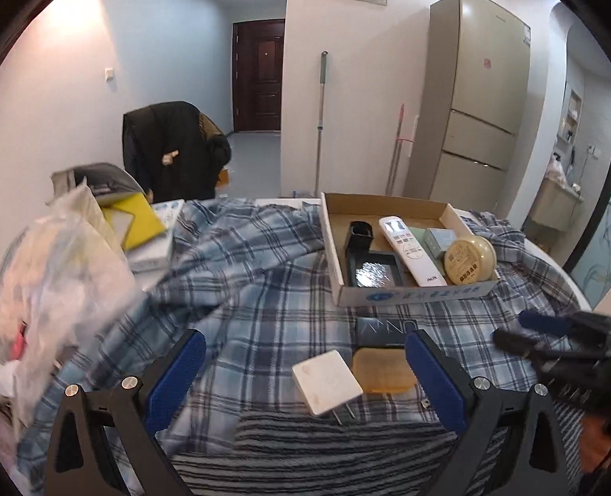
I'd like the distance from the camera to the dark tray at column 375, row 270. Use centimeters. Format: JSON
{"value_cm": 29.7}

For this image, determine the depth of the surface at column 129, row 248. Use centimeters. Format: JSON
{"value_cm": 27.8}

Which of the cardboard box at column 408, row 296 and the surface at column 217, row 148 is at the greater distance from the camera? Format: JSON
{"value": "surface at column 217, row 148"}

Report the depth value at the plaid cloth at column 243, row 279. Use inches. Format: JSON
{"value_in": 10.4}

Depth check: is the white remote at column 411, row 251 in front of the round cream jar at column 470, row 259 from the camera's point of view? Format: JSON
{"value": false}

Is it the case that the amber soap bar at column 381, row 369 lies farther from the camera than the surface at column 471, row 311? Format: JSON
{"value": false}

